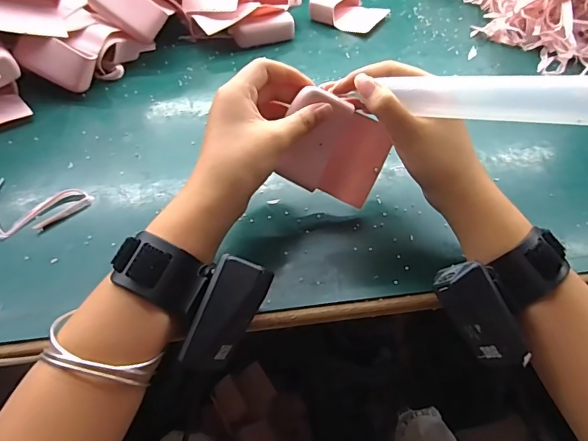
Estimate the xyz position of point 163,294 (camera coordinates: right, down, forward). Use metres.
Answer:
(-0.076, 0.043, 0.268)

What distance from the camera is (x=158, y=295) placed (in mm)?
267

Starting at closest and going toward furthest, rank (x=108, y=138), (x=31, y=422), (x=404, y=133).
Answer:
1. (x=31, y=422)
2. (x=404, y=133)
3. (x=108, y=138)

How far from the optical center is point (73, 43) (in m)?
0.456

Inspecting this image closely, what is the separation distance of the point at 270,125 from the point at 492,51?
376mm

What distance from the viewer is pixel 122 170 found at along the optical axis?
15.71 inches

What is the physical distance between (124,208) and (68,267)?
2.45 inches

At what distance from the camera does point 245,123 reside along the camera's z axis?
0.995 feet

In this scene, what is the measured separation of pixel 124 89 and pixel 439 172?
0.340m

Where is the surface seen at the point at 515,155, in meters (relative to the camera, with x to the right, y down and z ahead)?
(0.211, -0.062, 0.413)

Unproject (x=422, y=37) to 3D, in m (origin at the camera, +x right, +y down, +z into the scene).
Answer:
(0.162, -0.230, 0.554)

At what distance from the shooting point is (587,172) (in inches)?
15.75

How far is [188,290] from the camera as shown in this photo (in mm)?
276

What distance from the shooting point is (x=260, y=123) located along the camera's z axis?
303mm

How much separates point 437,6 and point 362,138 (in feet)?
1.218

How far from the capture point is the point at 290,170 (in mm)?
340

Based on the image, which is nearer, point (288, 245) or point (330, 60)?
point (288, 245)

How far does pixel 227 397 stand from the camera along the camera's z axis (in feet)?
2.344

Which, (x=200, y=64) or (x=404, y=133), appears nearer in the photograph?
(x=404, y=133)

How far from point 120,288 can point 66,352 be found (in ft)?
0.141

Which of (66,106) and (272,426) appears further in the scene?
(272,426)

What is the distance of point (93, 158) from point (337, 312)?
0.847 feet

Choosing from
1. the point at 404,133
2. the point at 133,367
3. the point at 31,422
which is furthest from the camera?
the point at 404,133
